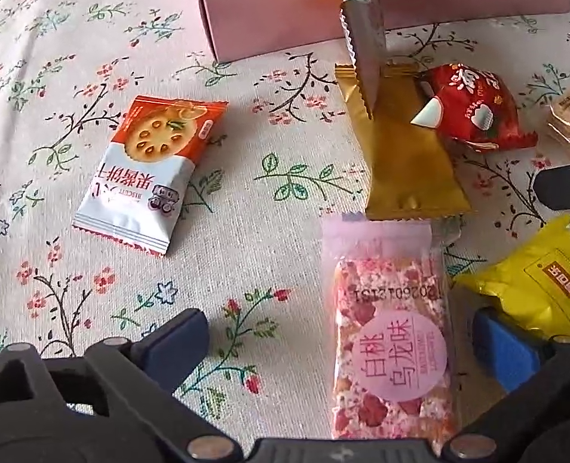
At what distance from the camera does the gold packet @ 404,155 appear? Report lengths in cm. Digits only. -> 16.6
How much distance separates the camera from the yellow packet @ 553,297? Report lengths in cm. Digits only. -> 12.9
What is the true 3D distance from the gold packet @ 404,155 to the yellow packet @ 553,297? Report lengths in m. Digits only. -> 0.078
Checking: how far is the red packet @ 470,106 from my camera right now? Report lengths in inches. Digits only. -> 6.3
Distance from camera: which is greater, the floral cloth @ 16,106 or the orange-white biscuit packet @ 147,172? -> floral cloth
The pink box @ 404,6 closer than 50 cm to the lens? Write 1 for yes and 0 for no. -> 1
